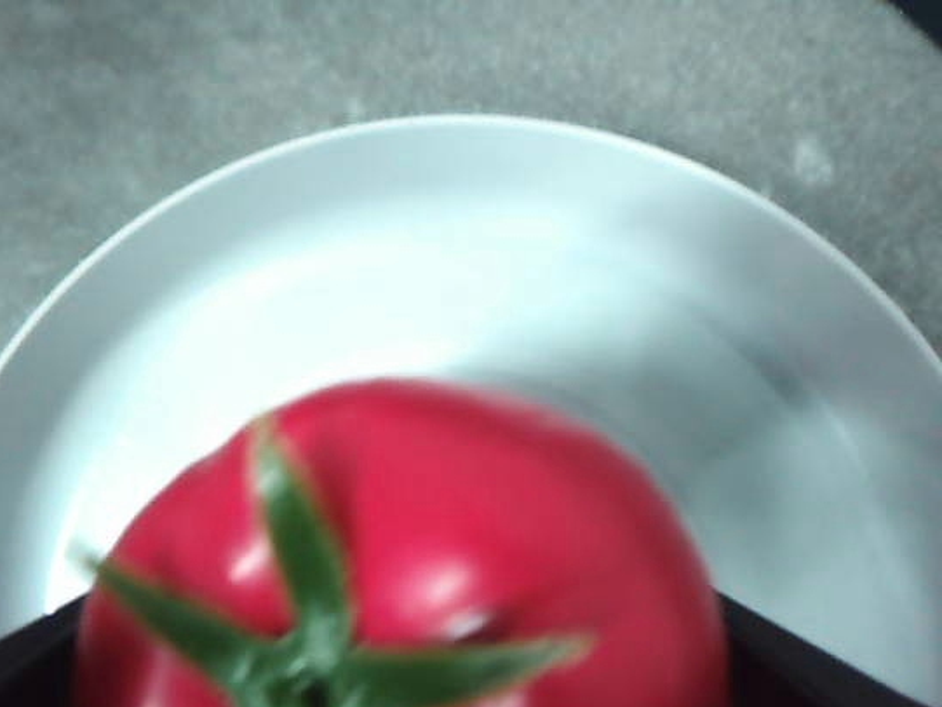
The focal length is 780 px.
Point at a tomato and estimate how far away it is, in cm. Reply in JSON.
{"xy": [486, 526], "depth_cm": 7.5}
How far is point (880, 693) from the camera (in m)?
0.086
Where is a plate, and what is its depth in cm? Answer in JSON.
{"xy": [580, 270], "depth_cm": 14.6}
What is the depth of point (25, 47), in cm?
16.7
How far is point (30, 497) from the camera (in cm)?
14.7
